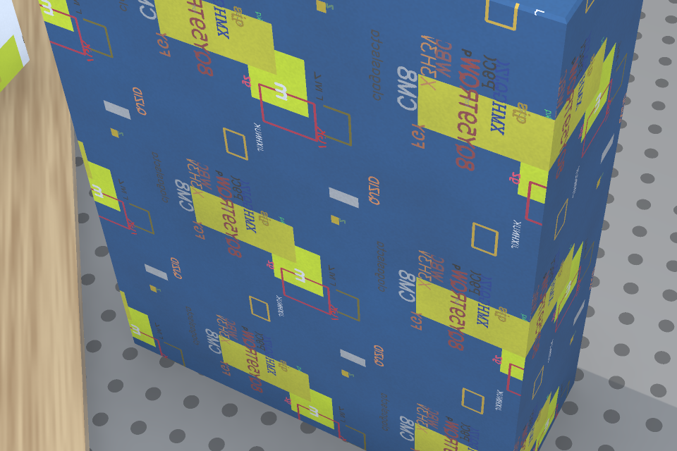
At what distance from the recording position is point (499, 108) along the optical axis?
0.931ft

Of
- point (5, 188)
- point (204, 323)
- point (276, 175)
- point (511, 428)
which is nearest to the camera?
point (276, 175)

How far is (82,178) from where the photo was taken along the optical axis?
0.53m

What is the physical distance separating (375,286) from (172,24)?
9.5 centimetres

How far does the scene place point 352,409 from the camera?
418 millimetres

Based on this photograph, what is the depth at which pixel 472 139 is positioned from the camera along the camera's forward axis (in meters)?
0.30

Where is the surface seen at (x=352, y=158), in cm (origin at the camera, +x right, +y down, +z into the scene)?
(0.4, -1.7, 32.4)

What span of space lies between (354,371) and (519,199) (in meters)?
0.12

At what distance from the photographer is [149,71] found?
1.123 ft

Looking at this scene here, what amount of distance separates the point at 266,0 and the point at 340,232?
7.8cm

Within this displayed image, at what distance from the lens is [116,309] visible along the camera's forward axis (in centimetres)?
47.9

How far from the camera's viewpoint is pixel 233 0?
0.30m

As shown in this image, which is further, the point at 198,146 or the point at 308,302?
the point at 308,302

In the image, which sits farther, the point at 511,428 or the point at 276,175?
the point at 511,428

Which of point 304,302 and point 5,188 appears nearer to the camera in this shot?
point 304,302

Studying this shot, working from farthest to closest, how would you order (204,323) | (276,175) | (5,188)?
(5,188)
(204,323)
(276,175)

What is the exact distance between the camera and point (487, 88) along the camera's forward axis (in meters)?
0.28

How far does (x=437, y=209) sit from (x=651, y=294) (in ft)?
0.59

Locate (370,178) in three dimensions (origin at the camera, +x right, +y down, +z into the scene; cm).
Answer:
(0.8, -1.2, 32.6)

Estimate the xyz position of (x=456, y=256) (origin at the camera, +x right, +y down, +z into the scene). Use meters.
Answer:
(0.031, 0.008, 0.330)

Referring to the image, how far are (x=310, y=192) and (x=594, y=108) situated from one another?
8.1 centimetres

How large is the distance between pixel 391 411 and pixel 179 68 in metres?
0.14

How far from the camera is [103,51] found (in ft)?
1.14
